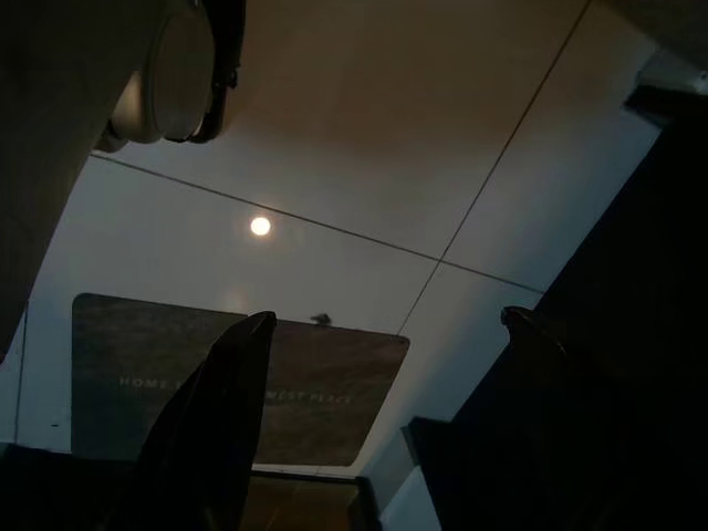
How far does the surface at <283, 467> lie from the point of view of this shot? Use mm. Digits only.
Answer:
962
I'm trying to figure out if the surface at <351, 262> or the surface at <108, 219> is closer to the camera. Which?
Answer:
surface at <108, 219>
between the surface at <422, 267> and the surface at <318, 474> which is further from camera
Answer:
surface at <318, 474>
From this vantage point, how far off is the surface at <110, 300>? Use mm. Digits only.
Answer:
680
